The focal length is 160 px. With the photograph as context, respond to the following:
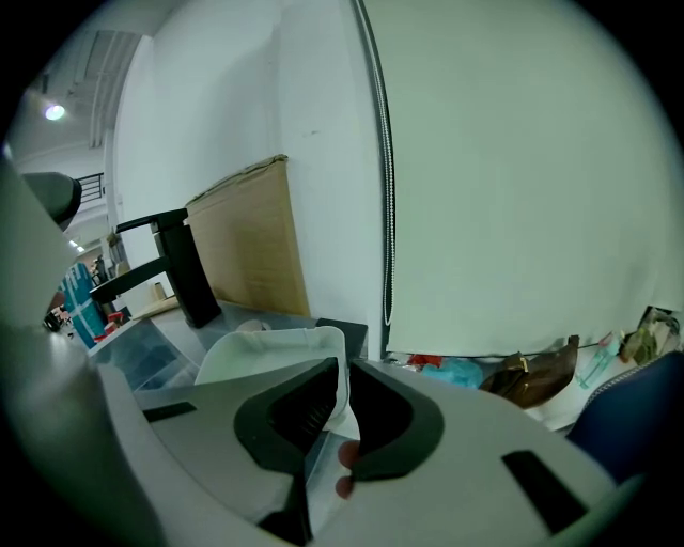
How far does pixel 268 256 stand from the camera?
0.211 m

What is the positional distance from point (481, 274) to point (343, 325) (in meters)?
0.359

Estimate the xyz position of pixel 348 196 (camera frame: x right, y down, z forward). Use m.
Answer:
(0.007, -0.083, 0.161)

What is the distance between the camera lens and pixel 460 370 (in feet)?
1.237

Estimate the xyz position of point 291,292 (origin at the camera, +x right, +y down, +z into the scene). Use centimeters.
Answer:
(-7.3, 2.6, 22.5)

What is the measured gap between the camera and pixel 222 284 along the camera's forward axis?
0.907ft

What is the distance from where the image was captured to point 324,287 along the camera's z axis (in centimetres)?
21.9

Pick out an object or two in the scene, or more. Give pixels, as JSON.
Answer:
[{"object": "dish", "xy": [268, 347]}, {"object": "faucet", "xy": [176, 268]}]

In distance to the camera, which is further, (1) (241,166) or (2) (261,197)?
(1) (241,166)

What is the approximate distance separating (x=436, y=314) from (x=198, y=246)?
0.594 meters

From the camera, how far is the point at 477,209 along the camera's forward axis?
276 mm

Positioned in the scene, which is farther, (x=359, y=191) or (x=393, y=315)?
(x=393, y=315)

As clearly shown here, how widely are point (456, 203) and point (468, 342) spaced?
0.392m

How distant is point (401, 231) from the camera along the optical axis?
344 millimetres

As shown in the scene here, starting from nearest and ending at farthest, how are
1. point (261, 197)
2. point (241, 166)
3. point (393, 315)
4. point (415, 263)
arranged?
point (261, 197) < point (241, 166) < point (415, 263) < point (393, 315)

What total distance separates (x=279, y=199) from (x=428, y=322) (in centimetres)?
44.6

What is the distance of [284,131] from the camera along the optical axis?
0.149m

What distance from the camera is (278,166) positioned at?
15.7 cm
